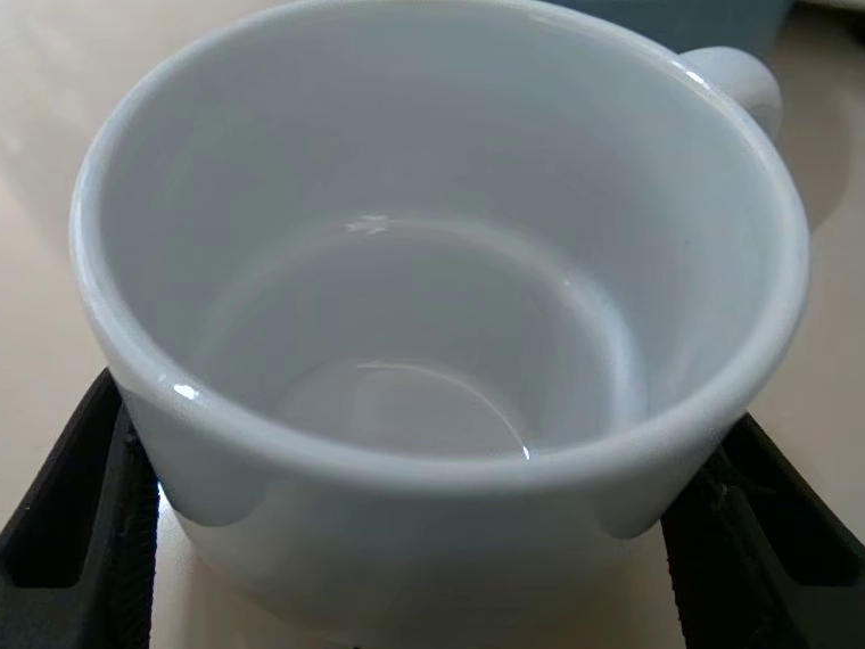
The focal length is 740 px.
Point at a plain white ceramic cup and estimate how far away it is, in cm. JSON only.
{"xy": [443, 237], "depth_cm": 12.3}
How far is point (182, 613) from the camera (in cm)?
14.1
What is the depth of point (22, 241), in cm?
20.2
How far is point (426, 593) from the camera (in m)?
0.08
